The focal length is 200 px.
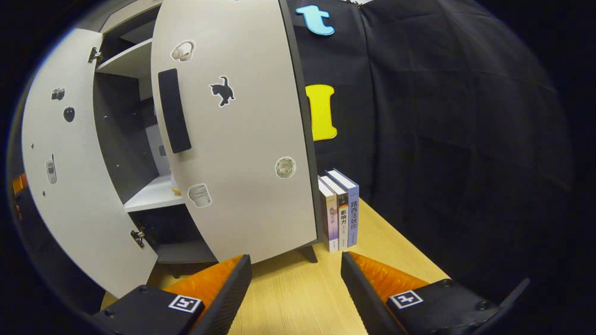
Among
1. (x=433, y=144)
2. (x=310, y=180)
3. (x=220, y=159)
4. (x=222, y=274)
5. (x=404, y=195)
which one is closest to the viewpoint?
(x=222, y=274)

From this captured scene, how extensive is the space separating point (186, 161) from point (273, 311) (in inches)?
17.95

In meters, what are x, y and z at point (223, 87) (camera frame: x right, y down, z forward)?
(-0.121, -0.153, 0.272)

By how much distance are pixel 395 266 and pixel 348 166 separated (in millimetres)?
673

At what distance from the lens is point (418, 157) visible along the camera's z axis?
31.98 inches

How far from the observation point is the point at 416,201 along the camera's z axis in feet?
2.86

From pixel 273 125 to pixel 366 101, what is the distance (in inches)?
32.13

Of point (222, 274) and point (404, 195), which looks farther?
point (404, 195)

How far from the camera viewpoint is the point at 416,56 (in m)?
0.61

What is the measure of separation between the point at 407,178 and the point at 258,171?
0.87 metres

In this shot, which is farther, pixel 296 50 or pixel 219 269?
pixel 296 50

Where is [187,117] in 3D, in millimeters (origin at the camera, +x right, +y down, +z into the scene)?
(-174, -92, 254)

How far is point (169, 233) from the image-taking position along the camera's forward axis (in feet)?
1.65

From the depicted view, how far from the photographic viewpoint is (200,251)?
427 millimetres

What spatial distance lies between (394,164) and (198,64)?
1030mm

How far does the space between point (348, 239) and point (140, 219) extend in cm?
65.6

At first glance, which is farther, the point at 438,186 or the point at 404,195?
the point at 404,195

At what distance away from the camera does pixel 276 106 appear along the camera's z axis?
1.086 ft

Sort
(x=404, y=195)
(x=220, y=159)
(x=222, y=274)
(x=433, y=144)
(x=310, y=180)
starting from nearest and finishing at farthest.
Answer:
1. (x=222, y=274)
2. (x=220, y=159)
3. (x=310, y=180)
4. (x=433, y=144)
5. (x=404, y=195)

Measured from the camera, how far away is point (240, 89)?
292 millimetres

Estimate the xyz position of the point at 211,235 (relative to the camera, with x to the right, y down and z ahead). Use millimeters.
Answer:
(-170, 153, 325)

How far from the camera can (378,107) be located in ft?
3.15

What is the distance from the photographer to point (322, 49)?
29.88 inches
